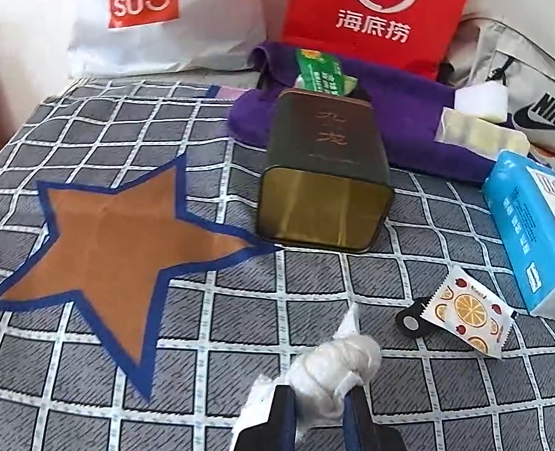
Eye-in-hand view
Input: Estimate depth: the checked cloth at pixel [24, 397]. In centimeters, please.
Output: Roughly 14.6 cm.
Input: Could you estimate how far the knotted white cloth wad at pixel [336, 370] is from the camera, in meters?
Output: I'd say 0.112 m.
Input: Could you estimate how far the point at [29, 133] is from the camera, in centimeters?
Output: 30.6 cm, roughly.
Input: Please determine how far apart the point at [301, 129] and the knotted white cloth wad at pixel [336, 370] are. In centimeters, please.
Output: Best guess: 16.8 cm.
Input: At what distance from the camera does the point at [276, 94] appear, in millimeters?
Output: About 380 mm.
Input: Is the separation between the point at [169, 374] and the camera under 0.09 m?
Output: no
